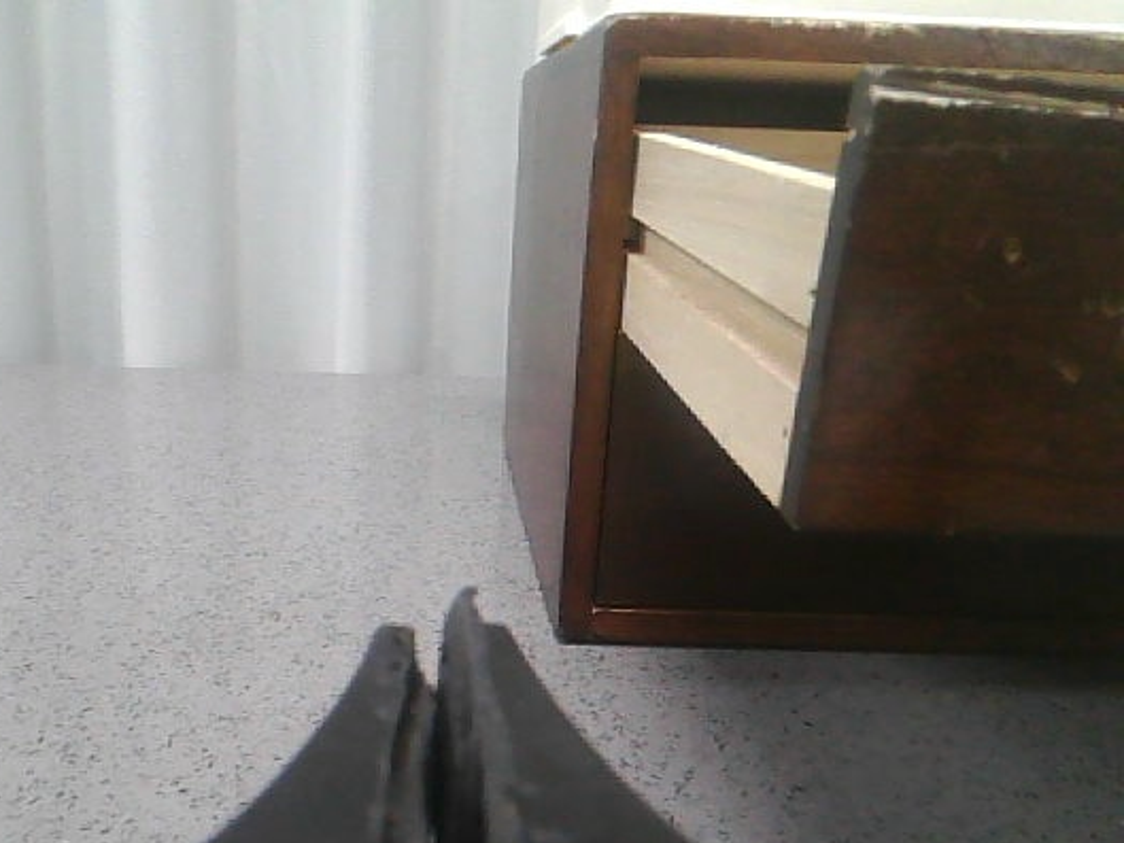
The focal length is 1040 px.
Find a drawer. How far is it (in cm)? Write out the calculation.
Location: (880, 302)
Edge pixels: (873, 71), (873, 529)
Size in pixels = 529 − 71 = 458 px
Actual size ≈ 7.7 cm
Depth = focal length × actual size ÷ size in pixels = 1040 × 7.7 ÷ 458 = 17.5 cm
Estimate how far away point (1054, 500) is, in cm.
18.4
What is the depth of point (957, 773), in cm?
30.7
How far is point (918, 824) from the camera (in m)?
0.283
